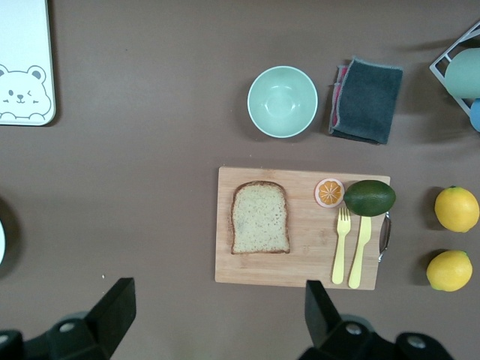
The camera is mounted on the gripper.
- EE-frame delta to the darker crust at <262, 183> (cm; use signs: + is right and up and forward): 5.5, 1.0, 40.0
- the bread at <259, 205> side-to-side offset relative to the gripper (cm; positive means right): 4.8
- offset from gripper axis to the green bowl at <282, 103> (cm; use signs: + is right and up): 8.9, 16.0
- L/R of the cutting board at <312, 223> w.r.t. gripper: right
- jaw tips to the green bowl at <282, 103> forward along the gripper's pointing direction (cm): 39.1
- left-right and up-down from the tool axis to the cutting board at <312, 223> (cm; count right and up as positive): 15.3, -7.0
